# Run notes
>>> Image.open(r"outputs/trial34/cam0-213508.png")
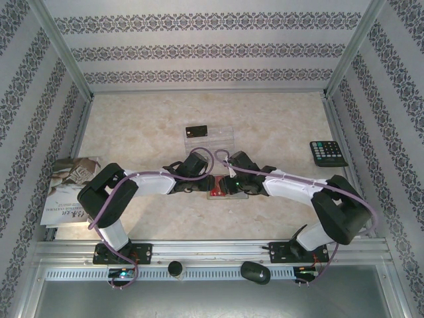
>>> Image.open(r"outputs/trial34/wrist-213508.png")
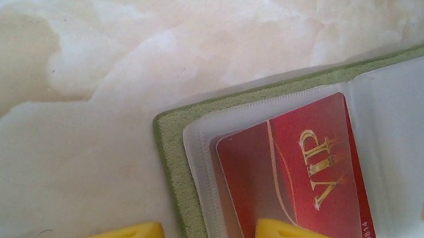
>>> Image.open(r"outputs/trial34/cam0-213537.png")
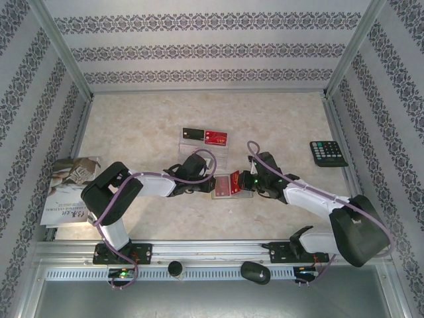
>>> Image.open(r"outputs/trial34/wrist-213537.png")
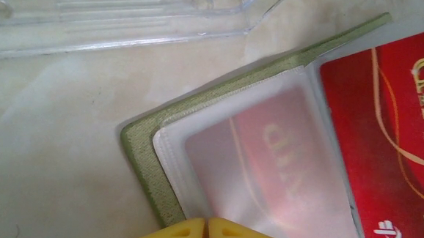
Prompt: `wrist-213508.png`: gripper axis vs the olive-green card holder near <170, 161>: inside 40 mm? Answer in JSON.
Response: {"answer": true}

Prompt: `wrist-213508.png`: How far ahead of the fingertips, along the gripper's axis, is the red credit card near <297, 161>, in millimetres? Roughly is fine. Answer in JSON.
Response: {"answer_mm": 16}

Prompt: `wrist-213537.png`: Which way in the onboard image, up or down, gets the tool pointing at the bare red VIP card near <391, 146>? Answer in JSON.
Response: {"answer": "up"}

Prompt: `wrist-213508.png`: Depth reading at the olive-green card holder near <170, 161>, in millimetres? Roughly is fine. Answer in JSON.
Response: {"answer_mm": 92}

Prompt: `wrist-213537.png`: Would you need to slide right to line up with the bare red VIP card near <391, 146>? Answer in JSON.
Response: {"answer": true}

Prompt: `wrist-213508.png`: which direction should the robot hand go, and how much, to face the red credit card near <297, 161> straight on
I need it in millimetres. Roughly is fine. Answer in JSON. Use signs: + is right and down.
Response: {"right_mm": 31, "down_mm": -17}

